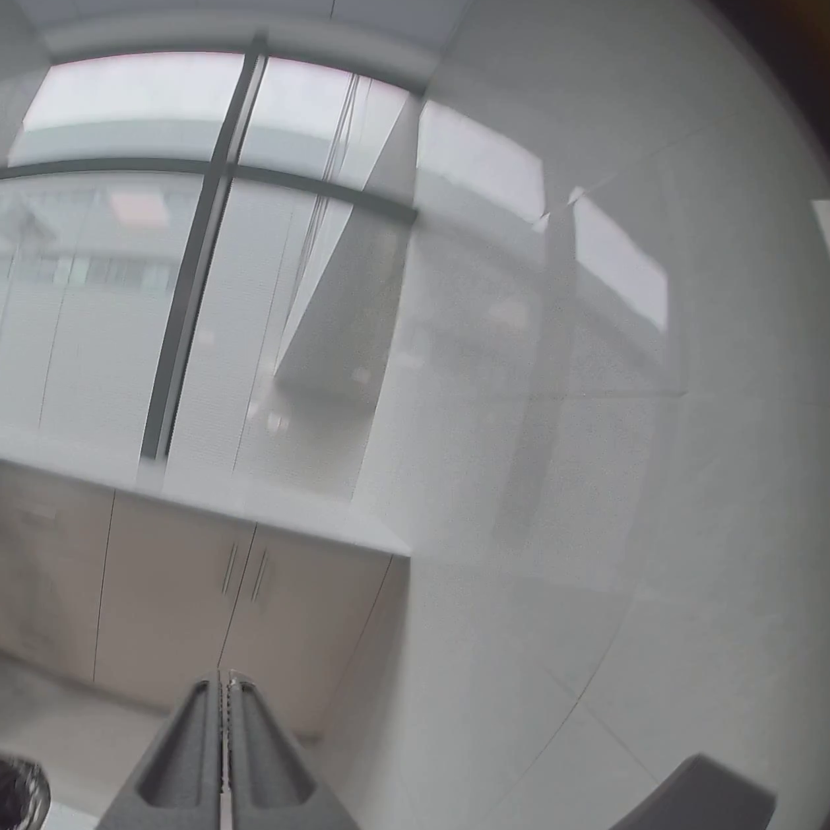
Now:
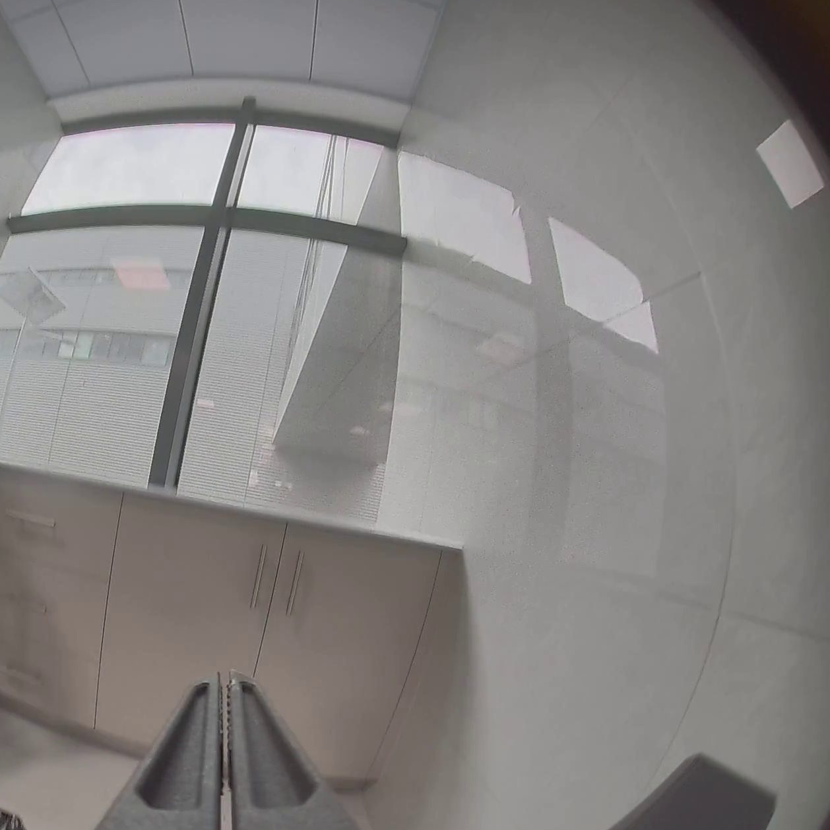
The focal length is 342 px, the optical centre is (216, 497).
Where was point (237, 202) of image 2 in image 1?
[239, 156]
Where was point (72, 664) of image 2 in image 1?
[75, 629]
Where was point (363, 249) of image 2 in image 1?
[370, 212]
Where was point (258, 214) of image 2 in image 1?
[262, 171]
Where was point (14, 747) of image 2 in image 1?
[27, 698]
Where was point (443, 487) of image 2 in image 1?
[408, 493]
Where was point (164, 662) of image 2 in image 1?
[151, 631]
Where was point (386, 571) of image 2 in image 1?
[342, 570]
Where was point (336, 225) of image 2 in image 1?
[343, 189]
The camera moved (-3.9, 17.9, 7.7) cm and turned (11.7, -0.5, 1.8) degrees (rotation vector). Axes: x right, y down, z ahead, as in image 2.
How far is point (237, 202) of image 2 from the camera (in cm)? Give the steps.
In image 1: (239, 156)
Lens distortion: too large to triangulate
Depth by eye: about 127.2 cm
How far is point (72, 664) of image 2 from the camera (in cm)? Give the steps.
In image 1: (75, 629)
Lens distortion: too large to triangulate
Depth by eye: about 79.9 cm
